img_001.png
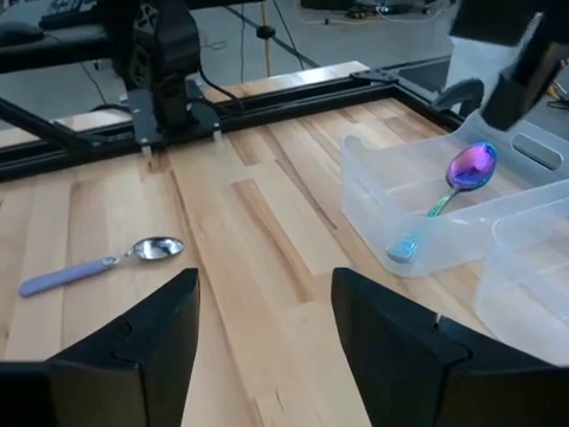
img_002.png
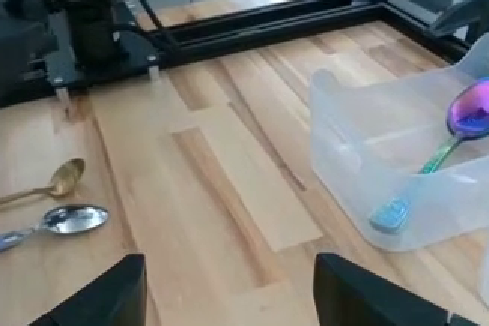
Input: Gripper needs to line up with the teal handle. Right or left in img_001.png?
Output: right
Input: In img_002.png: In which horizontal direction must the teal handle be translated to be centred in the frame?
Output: left
